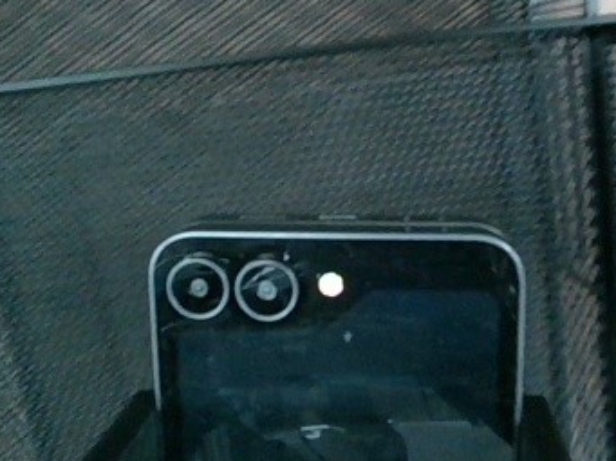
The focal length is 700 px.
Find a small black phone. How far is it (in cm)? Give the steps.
Location: (338, 362)
Edge pixels: (159, 410), (517, 410)
Apparent size = 517 - 159 = 358 px
True size: about 7.4 cm
Depth = focal length * true size / apparent size = 700 * 7.4 / 358 = 14.5 cm
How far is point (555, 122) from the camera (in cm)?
23.7
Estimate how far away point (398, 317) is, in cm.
14.2
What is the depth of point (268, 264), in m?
0.141
